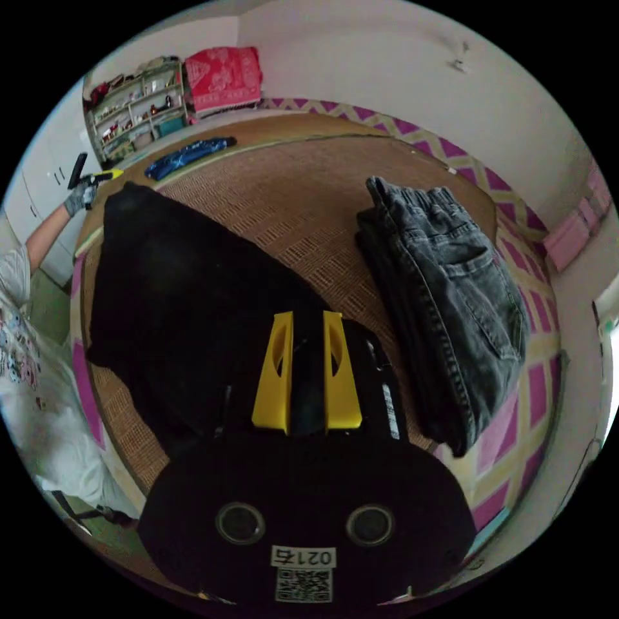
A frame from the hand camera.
Estimate depth: pixel x=394, y=269.
Answer: 10.8 inches
Estimate depth: pixel x=225, y=167.
Answer: 20.8 inches
Estimate depth: pixel x=438, y=294.
Answer: 8.4 inches
Estimate depth: pixel x=405, y=189.
Answer: 11.5 inches
